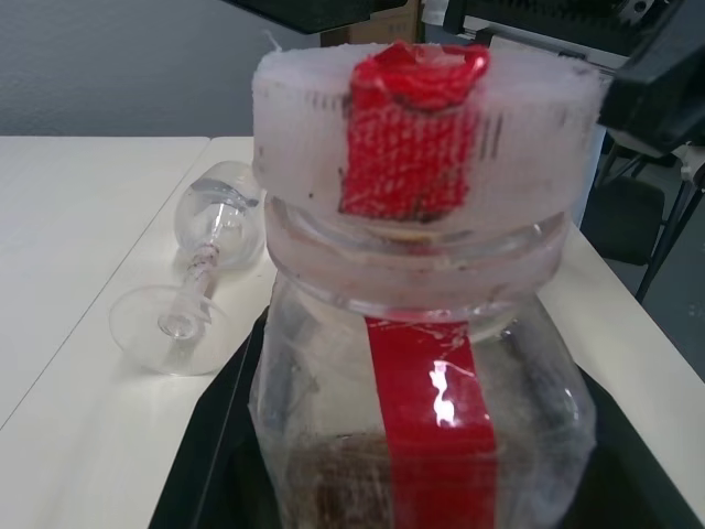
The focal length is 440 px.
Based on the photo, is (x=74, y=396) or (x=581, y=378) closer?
(x=581, y=378)

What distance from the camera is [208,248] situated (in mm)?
339

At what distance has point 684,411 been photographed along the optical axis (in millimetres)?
254

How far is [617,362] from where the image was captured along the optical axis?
28.5 centimetres

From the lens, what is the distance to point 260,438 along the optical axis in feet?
0.210

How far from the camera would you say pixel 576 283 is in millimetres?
349

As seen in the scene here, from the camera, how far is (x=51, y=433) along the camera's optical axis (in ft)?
0.780

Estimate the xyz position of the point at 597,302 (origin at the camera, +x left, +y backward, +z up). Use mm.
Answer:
(-183, -331, -27)

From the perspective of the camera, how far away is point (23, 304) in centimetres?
32.3

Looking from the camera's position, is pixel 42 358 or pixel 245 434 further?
pixel 42 358

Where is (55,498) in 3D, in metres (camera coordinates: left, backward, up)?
(0.147, -0.210, -0.113)

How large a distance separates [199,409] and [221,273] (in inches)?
11.55

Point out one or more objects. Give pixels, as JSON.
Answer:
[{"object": "wine glass", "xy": [198, 265]}]

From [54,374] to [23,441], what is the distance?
46 millimetres

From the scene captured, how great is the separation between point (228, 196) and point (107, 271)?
0.384 feet

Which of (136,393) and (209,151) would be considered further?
(209,151)

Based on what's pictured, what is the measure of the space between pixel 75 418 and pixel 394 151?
26.6 centimetres

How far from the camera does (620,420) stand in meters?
0.067
